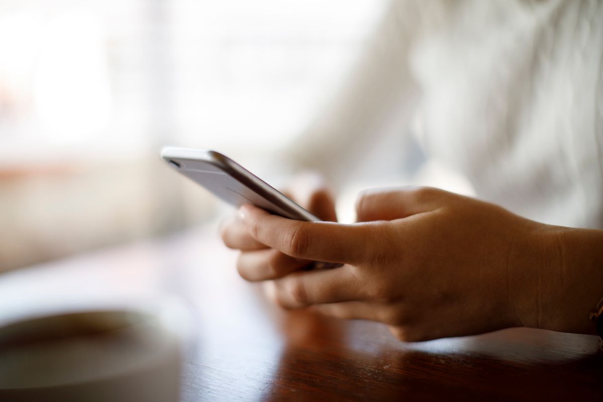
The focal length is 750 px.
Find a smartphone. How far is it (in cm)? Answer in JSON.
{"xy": [234, 184], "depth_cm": 40.6}
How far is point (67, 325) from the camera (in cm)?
32.7
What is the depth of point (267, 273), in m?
0.47
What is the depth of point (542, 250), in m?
0.40
